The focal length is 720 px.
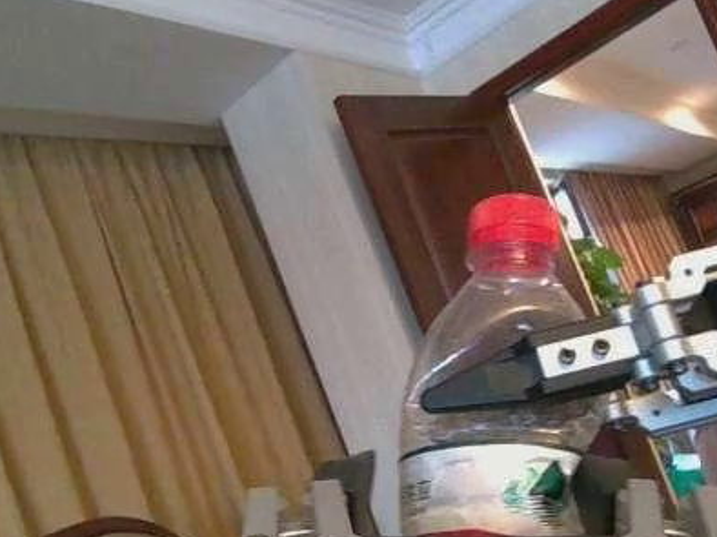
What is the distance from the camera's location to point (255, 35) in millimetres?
2272

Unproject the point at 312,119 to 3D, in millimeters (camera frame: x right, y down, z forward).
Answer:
(-143, -477, 2364)

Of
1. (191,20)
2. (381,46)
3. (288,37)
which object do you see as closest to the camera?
(191,20)

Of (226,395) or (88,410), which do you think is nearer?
(88,410)

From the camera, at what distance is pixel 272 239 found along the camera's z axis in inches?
99.49

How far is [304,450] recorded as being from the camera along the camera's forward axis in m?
2.757

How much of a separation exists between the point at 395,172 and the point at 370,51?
0.672 metres

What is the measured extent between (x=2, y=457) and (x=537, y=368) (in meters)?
2.216

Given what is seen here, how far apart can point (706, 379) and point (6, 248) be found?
2466mm

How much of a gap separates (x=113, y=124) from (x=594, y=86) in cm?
171.9

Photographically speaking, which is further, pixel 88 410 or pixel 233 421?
pixel 233 421

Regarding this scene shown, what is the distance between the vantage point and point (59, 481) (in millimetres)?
2155

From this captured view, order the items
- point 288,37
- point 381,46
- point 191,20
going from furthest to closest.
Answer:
point 381,46 > point 288,37 > point 191,20

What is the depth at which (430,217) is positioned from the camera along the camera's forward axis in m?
2.277

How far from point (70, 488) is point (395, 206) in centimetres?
127.6

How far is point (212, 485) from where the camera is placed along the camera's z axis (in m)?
2.493

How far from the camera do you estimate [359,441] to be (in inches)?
92.06

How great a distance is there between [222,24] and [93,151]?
2.692ft

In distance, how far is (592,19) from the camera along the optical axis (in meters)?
2.417

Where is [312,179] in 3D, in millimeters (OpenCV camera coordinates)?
(-145, -287, 2381)

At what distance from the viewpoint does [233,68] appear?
2.377 meters

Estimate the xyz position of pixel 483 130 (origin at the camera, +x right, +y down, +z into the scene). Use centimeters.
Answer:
(45.5, -50.0, 259.8)
